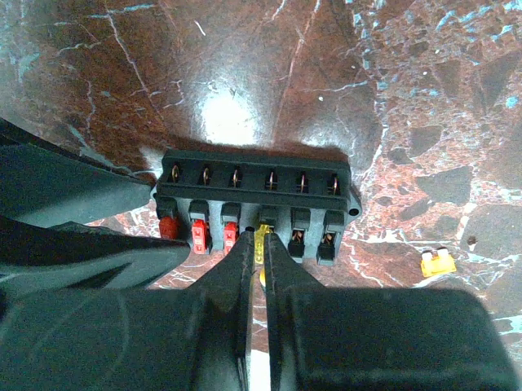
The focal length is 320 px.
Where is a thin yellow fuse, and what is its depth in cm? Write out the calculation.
Position in the image: (443, 264)
Opposite edges: (421, 265), (452, 259)
Apparent size = √((452 - 421)² + (265 - 259)²) = 32 px
Physical size ≈ 1.8 cm
Distance = focal length × physical size / apparent size = 320 × 1.8 / 32 = 18.0 cm
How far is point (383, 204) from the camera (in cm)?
17.2
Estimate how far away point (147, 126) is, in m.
0.154
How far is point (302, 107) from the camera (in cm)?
14.1
